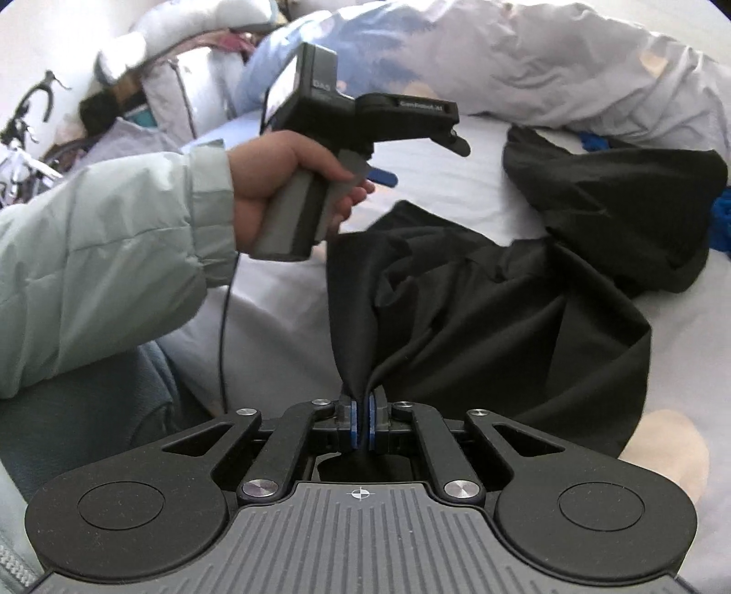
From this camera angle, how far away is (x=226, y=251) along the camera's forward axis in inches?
8.54

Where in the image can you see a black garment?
(480, 311)

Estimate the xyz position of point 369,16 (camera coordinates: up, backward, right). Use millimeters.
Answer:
(728, -635, 21)

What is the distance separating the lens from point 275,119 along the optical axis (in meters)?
0.26

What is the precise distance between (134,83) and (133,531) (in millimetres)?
1731

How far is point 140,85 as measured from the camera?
3.399 feet

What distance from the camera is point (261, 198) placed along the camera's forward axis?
9.54 inches

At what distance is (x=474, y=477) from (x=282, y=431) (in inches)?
1.83

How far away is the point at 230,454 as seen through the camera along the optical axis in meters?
0.07

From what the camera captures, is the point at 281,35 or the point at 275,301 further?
the point at 281,35

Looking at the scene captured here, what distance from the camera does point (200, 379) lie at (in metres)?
0.30

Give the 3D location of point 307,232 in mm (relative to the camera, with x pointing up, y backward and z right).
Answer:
(56, -252, -40)

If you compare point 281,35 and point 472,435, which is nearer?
point 472,435

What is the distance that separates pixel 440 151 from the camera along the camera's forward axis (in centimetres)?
54.6

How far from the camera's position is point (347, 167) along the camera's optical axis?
27.4 cm

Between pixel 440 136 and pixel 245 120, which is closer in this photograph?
pixel 440 136

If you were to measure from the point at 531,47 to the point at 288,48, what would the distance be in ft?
2.12

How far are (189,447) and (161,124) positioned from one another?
154.6 centimetres
